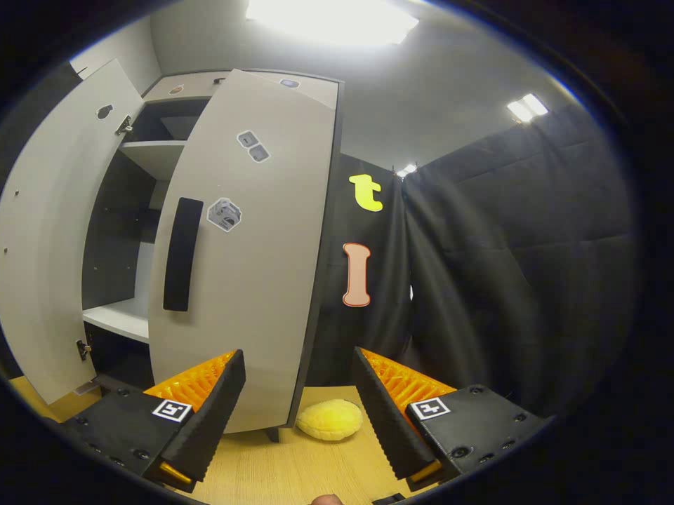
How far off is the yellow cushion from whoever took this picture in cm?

42.9 cm

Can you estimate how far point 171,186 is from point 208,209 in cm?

7.0 cm

